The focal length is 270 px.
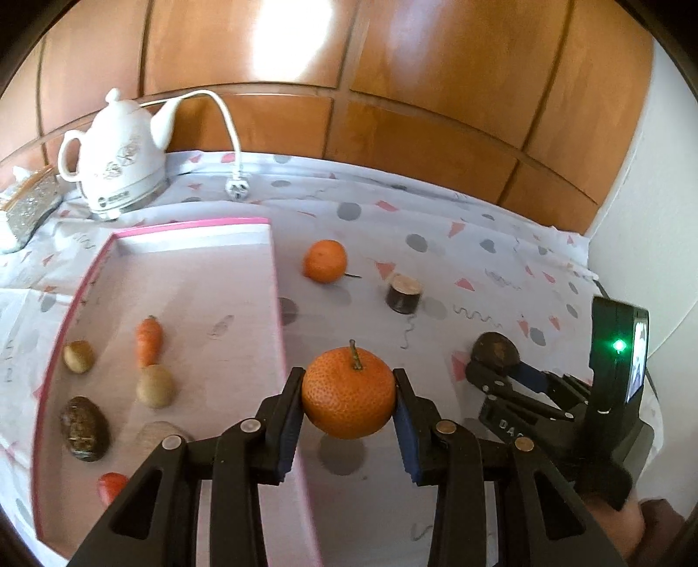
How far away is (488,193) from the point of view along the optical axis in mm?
485

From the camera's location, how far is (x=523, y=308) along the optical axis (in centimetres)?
30.7

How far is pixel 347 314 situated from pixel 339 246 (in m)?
0.06

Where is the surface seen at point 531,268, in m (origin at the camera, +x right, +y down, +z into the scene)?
(0.325, -0.062, 0.386)

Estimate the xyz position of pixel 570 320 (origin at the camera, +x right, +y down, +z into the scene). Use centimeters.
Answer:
(36.3, 2.6, 32.0)

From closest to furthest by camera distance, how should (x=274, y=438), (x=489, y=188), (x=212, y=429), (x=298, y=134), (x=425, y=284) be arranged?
(x=274, y=438) → (x=212, y=429) → (x=425, y=284) → (x=298, y=134) → (x=489, y=188)

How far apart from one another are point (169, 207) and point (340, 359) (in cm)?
31.3

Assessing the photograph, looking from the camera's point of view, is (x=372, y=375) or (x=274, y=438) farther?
(x=372, y=375)

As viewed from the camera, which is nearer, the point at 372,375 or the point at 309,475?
the point at 372,375

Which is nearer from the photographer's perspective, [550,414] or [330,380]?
[330,380]

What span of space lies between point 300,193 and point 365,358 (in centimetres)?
32.9

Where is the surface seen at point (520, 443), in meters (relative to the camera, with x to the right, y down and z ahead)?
(0.055, 0.044, 0.063)

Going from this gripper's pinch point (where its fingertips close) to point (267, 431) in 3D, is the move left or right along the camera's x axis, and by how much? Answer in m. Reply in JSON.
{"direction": "left", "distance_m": 0.025}

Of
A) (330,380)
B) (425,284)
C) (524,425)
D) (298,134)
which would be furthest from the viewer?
(298,134)

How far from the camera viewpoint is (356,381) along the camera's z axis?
0.314 feet

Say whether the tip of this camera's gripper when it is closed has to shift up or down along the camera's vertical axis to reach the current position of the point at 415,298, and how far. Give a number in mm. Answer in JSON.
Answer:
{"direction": "up", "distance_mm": 39}

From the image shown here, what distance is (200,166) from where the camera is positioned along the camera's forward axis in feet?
1.20

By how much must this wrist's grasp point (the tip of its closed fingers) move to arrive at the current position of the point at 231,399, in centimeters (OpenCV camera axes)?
(-7.4, 2.7, 2.5)

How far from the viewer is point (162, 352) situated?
6.45 inches

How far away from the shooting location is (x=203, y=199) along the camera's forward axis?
31.9cm

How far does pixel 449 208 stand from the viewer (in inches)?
17.45

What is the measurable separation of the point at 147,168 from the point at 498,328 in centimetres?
50.9

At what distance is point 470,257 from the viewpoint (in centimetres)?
35.5

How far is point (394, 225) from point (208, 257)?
23.7 cm

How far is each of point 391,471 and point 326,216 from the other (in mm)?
285

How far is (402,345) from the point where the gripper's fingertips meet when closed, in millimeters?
104

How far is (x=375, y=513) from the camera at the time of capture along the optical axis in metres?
0.12
